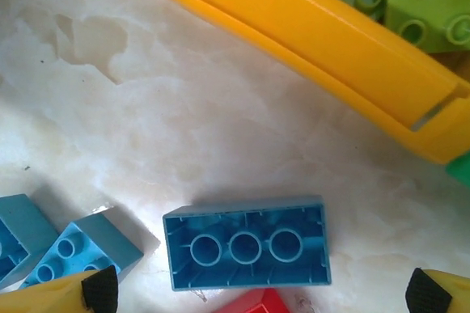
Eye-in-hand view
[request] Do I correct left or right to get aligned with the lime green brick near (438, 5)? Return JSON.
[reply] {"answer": "right"}
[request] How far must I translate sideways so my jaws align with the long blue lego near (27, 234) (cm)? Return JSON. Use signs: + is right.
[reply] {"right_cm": -10.6}
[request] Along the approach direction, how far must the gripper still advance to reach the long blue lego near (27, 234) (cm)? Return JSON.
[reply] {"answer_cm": 4.8}
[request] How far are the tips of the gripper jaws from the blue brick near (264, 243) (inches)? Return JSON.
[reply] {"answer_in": 1.5}
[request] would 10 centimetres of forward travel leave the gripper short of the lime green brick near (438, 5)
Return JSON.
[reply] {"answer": false}
